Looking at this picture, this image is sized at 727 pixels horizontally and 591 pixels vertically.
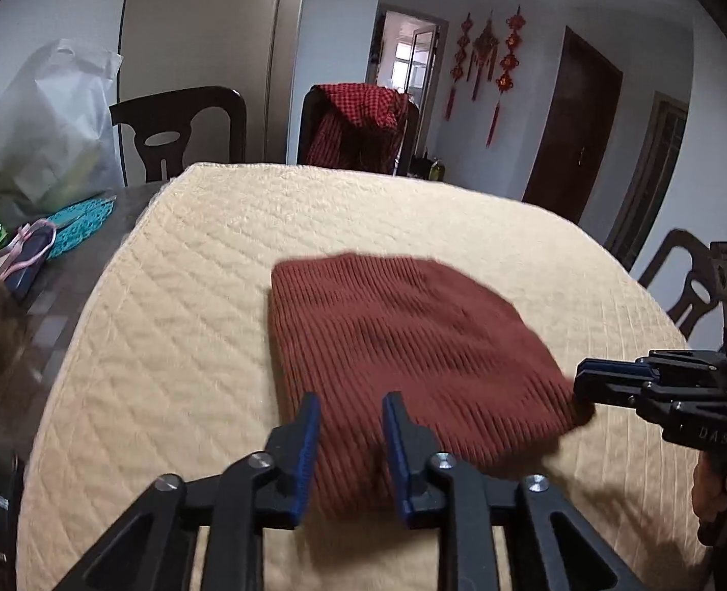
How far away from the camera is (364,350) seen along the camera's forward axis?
0.180 metres

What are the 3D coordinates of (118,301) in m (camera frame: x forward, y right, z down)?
(0.211, -0.212, 0.001)

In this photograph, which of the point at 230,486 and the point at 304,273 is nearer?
the point at 230,486

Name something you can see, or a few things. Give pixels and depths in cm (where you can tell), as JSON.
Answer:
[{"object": "cream quilted cover", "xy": [175, 273], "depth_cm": 25.7}, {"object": "grey plastic bag", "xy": [48, 136]}, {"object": "red checked cloth", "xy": [358, 120], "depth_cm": 86.5}, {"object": "rust-red ribbed knit garment", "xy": [404, 344], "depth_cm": 18.6}]

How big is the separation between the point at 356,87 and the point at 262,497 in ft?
3.567

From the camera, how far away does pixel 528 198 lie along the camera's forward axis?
2.227 meters

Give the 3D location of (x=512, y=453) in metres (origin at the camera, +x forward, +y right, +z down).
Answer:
(0.142, 0.084, 0.085)

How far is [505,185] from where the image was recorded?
2.200 m

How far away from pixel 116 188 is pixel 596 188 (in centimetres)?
330.5

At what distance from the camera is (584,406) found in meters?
0.169

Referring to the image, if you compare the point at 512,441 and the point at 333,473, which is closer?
the point at 333,473

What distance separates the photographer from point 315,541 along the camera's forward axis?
0.376ft

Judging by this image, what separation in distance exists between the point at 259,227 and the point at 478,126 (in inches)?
109.92

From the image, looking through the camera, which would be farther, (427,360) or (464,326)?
(464,326)

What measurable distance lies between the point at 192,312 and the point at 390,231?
0.252 meters

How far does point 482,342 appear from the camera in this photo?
19.5cm

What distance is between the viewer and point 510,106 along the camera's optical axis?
1.973 meters

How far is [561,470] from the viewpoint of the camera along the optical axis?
160mm
